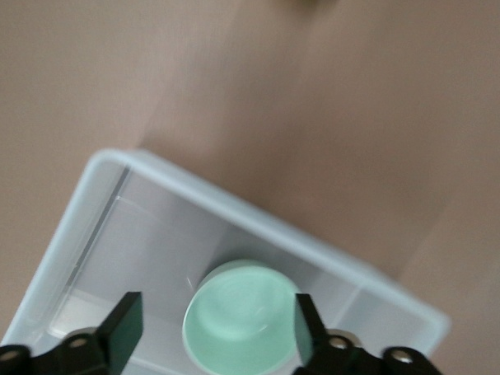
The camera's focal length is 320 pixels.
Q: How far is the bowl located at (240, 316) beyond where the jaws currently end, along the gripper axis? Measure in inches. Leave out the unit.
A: 6.2
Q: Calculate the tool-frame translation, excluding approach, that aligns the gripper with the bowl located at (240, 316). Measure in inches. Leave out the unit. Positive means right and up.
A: (0.5, -3.5)
